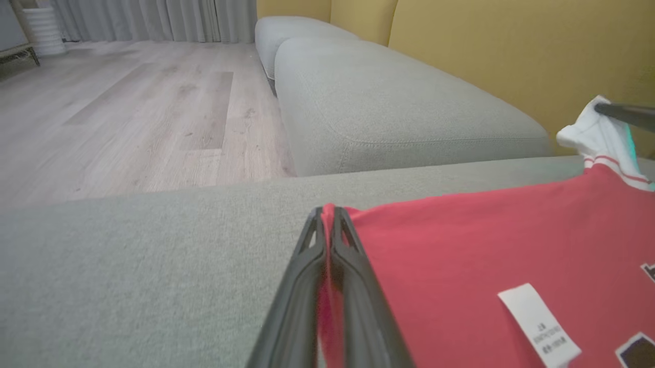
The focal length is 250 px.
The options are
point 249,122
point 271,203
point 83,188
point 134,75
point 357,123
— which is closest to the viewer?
point 271,203

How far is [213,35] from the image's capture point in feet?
9.138

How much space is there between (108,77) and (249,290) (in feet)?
7.192

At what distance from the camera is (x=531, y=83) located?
2.129 feet

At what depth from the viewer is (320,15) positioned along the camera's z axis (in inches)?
86.20

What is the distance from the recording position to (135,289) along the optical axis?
0.515 feet

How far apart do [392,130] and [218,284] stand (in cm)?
39.9

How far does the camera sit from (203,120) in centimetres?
121.2

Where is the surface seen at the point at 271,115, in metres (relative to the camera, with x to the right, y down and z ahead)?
(-0.297, -0.424, 1.322)

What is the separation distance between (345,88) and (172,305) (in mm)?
558

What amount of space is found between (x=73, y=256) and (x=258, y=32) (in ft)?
7.090

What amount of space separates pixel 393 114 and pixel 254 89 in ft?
4.513

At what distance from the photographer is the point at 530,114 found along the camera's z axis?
66.3 cm

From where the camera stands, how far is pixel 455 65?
2.954ft

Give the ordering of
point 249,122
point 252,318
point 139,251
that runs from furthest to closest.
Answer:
point 249,122
point 139,251
point 252,318

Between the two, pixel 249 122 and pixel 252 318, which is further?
pixel 249 122

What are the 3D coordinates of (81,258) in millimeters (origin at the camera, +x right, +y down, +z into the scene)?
(-178, 46, 172)

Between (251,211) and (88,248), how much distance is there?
0.122 m

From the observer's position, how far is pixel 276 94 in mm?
1553

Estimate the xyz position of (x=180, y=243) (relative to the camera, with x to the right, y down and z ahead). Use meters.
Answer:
(-0.112, 0.037, 0.189)

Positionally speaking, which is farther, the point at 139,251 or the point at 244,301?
the point at 139,251

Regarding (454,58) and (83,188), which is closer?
(83,188)

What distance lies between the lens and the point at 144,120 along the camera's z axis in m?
1.161
